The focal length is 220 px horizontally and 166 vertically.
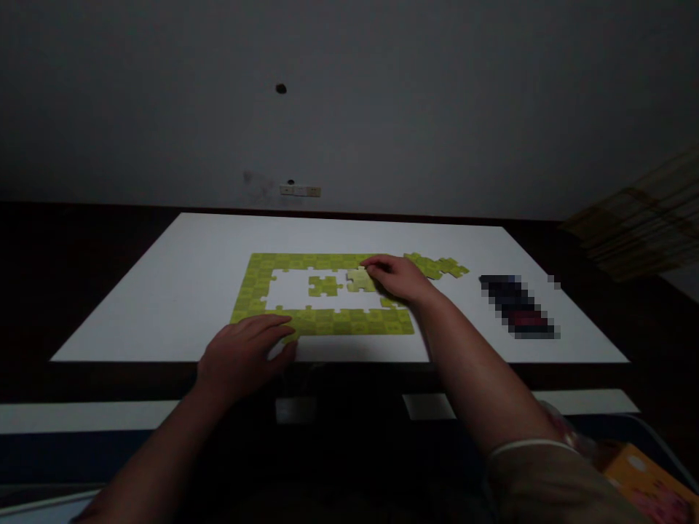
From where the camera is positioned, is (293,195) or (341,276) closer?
(341,276)

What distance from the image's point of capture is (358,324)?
1.290ft

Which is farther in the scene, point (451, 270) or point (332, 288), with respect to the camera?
point (451, 270)

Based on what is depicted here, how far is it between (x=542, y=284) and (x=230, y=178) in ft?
4.842

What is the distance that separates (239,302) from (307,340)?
0.150m

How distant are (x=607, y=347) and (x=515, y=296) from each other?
171 millimetres

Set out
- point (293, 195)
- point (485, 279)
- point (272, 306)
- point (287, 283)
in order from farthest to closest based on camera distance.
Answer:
point (293, 195) → point (485, 279) → point (287, 283) → point (272, 306)

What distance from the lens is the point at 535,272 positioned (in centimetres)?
51.7

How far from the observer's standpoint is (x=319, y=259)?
493mm

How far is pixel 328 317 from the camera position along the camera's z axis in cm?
39.4

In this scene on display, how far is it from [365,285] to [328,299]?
0.082m

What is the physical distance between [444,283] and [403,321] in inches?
6.22

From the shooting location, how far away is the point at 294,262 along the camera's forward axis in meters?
0.477

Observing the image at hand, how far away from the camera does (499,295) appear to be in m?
0.474

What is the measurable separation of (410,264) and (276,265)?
269 mm

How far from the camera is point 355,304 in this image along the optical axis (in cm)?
42.2

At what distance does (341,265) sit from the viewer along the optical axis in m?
0.489

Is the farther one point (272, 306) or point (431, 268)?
point (431, 268)

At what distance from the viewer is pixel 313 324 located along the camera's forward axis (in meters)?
0.382

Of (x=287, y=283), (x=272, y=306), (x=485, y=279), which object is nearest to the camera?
(x=272, y=306)

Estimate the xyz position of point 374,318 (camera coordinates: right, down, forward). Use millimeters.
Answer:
(43, 133, 405)

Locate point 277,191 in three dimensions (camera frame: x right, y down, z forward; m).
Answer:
(-0.437, -0.565, 1.319)

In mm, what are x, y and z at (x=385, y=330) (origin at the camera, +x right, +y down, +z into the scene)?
(60, 155, 392)
